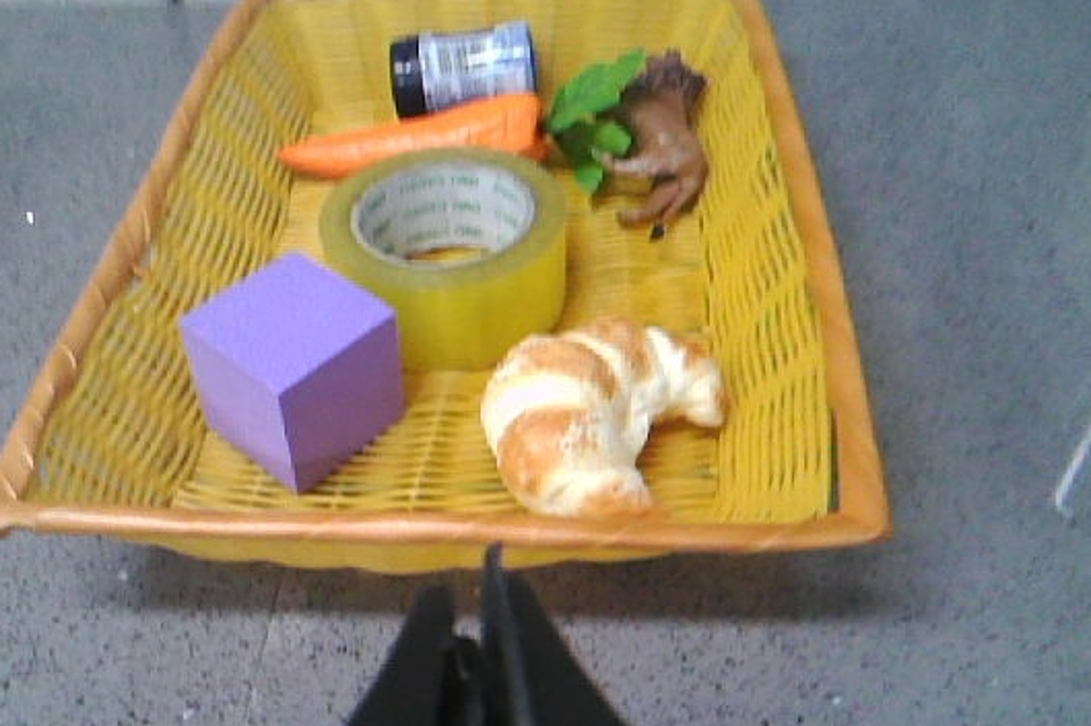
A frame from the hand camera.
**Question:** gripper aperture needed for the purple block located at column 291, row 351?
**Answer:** About 3.3 in.

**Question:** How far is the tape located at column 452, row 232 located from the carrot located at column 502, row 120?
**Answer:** About 2.6 in.

